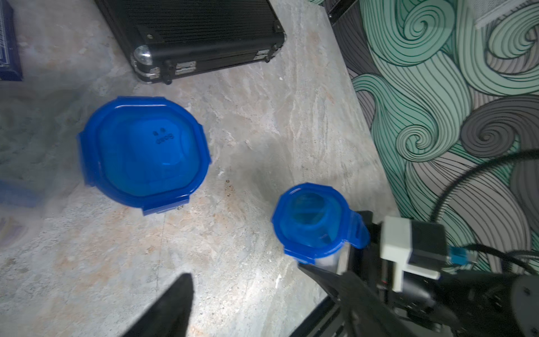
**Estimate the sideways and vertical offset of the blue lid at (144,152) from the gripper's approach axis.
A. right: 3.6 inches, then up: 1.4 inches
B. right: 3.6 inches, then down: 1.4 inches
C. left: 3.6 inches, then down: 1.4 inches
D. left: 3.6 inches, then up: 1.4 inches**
D

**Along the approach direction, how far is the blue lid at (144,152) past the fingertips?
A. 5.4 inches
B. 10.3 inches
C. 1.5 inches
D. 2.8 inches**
D

